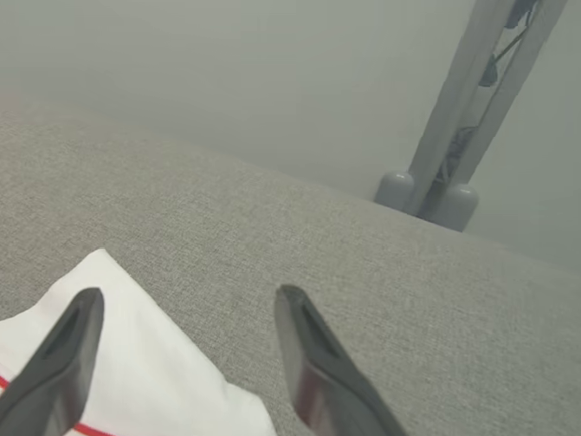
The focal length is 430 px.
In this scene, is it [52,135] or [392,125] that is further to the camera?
[392,125]

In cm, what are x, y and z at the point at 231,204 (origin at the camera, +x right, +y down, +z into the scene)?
(-4.1, -0.9, 30.5)

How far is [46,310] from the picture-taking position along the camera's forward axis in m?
0.19

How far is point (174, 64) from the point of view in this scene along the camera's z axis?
58.0cm

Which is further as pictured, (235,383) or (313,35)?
(313,35)

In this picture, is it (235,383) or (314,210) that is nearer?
(235,383)

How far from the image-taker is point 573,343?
275 millimetres

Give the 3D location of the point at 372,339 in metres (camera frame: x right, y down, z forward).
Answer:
(0.041, 0.063, 0.238)

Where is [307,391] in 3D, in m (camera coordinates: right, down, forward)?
(0.003, 0.036, 0.092)

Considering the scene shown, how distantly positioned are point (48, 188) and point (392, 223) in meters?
0.24

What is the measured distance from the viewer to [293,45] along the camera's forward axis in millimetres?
523

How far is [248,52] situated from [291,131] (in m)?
0.12

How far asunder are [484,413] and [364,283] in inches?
3.42

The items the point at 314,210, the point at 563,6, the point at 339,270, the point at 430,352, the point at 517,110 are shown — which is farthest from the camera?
the point at 517,110

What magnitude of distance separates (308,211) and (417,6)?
0.28m

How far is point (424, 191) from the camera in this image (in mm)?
594

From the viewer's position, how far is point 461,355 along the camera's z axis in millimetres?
246

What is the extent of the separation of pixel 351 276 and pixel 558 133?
1.155 feet

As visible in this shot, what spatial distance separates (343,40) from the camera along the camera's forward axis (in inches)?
19.93

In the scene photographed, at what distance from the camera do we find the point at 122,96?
0.63 meters

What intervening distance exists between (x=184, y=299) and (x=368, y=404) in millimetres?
155

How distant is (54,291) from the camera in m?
0.19

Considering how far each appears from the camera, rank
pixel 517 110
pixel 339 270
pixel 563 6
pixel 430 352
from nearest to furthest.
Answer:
pixel 430 352 → pixel 339 270 → pixel 563 6 → pixel 517 110
